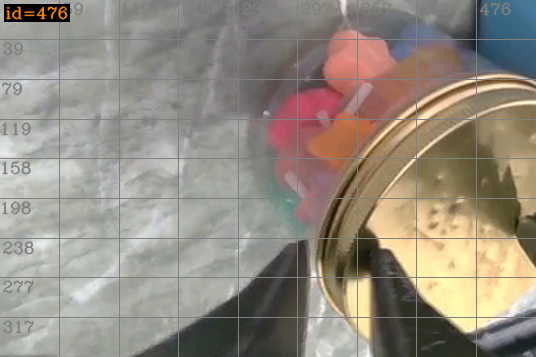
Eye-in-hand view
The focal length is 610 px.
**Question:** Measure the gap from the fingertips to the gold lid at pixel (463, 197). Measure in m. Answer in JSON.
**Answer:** {"estimate_m": 0.035}

